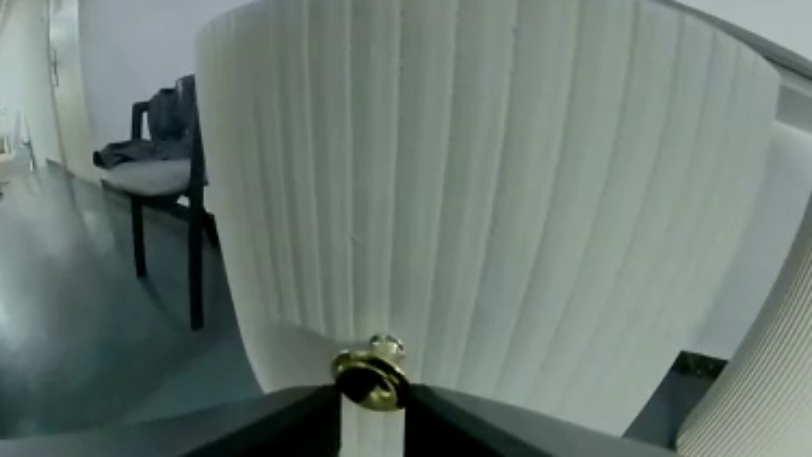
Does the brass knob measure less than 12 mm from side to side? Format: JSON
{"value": false}

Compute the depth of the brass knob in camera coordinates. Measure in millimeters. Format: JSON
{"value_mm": 102}

